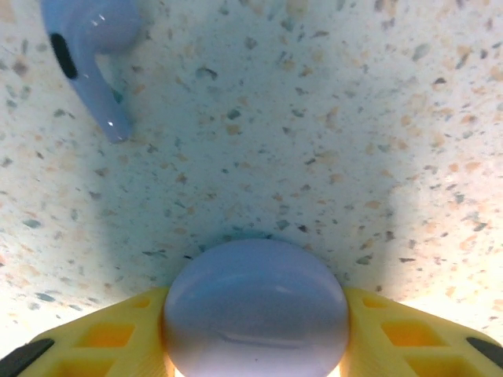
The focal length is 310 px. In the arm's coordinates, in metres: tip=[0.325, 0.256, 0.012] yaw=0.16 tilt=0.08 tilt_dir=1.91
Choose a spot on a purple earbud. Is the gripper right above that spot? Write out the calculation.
Purple earbud: pixel (84, 29)
Spot straight below the gripper: (257, 305)
Offset right in the picture ≈ -0.030 m
Offset up in the picture ≈ 0.074 m
Picture right, in the arm's axes = (cos(yaw), sin(yaw)) = (cos(0.16), sin(0.16)) = (0.987, 0.159)
Picture up, in the arm's axes = (-sin(yaw), cos(yaw)) = (-0.159, 0.987)
Move = offset right · picture right + offset up · picture up = -0.030 · (0.987, 0.159) + 0.074 · (-0.159, 0.987) = (-0.041, 0.068) m
Target = tip + move = (0.325, 0.256) + (-0.041, 0.068) = (0.284, 0.324) m
Length of the move = √((-0.041)² + 0.068²) = 0.079 m
Lined up (within 0.02 m)? 0.079 ≥ 0.02, so no
